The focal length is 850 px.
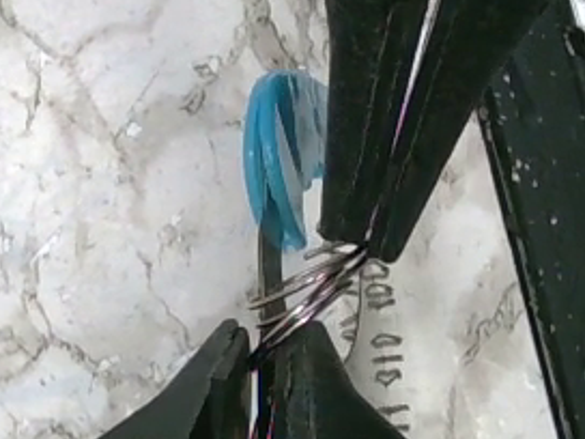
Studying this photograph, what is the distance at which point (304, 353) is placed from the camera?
0.122m

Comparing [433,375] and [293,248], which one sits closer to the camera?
[293,248]

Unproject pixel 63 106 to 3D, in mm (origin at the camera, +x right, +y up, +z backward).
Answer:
(-100, 49, -371)

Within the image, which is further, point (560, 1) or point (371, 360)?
point (560, 1)

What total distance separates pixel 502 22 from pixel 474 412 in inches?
11.02

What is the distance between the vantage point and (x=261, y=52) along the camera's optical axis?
37.9 cm

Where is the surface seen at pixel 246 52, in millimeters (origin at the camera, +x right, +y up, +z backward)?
(-20, 74, -379)

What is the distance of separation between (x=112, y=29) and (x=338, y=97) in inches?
11.08

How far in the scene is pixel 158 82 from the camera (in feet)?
1.229

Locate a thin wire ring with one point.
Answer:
(315, 282)

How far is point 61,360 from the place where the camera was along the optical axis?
1.158 feet

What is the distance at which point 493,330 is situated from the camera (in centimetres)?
36.4

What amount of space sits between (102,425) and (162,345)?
0.041 m

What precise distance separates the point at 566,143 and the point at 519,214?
0.040 meters

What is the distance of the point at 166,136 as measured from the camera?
37.1cm

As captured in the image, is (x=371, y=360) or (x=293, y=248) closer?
(x=293, y=248)

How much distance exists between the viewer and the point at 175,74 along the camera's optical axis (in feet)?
1.232

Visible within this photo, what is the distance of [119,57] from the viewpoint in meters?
0.376
